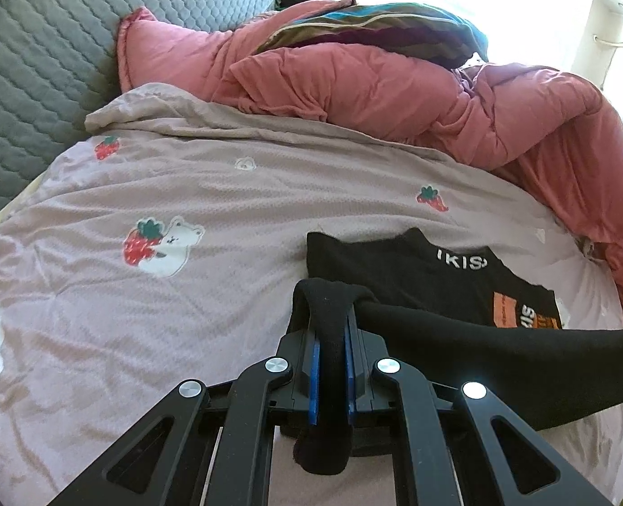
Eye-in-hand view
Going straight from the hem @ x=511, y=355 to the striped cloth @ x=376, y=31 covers 60.5 centimeters.
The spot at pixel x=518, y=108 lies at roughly 38.2 centimeters from the camera.
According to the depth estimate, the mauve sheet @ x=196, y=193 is 34.1 centimeters from the camera.
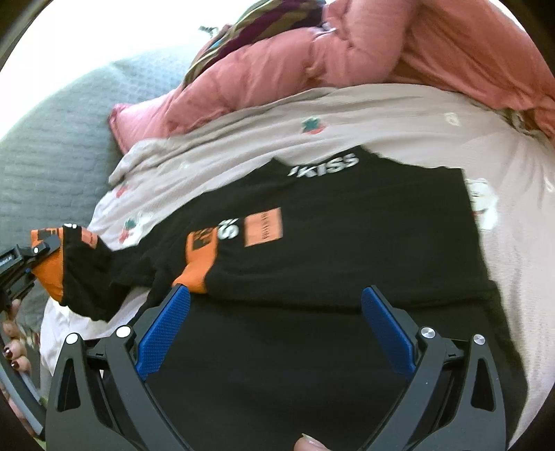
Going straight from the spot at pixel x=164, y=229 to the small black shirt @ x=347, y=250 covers 27.7 centimeters.
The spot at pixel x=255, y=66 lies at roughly 39.8 centimeters from the camera.
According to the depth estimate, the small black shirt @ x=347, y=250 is 19.2 centimeters from the camera.
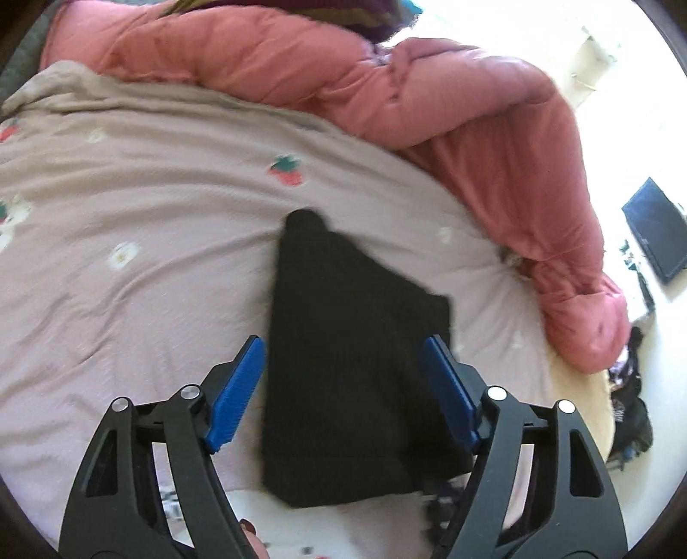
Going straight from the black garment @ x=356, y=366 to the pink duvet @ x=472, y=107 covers 43.2 centimeters.
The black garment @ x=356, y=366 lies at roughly 18.7 centimeters from the camera.
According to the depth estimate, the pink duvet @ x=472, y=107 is 34.0 centimeters from the camera.
